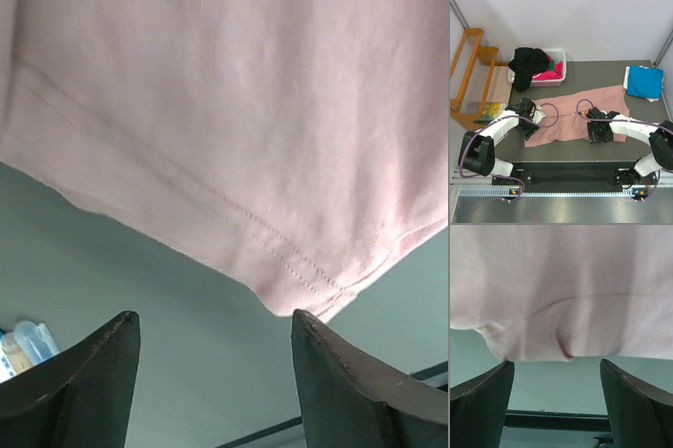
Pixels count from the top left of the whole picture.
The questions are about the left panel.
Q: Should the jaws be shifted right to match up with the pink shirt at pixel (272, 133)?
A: yep
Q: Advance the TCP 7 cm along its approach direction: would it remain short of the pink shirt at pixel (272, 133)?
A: nope
